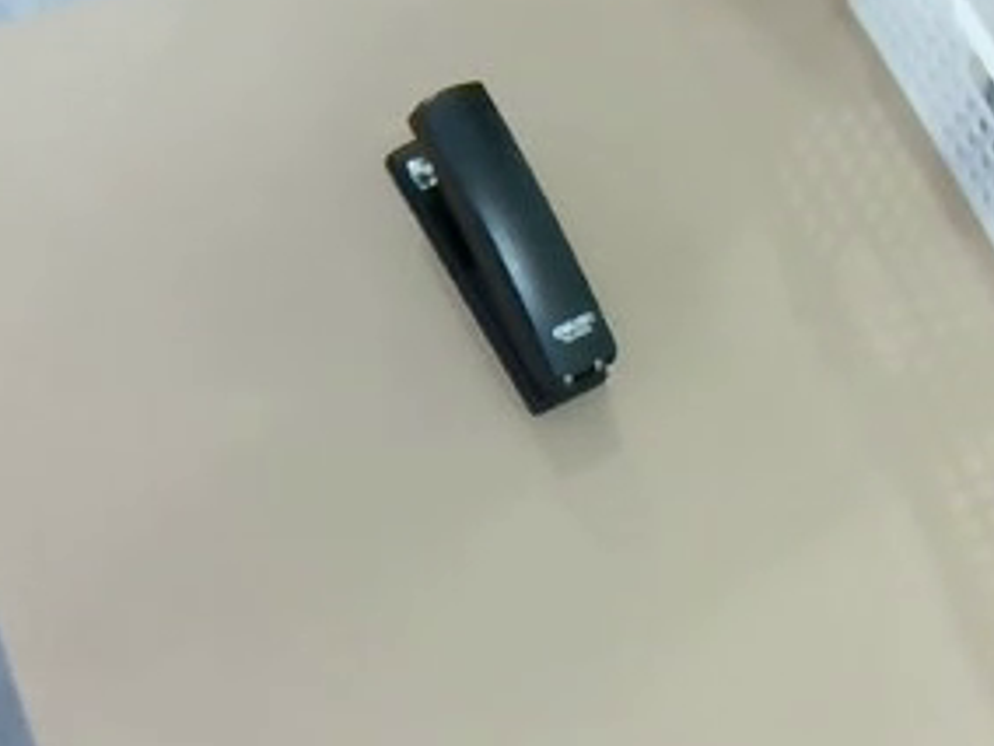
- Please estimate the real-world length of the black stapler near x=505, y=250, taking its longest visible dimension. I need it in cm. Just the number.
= 12
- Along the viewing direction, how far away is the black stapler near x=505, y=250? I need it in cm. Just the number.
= 43
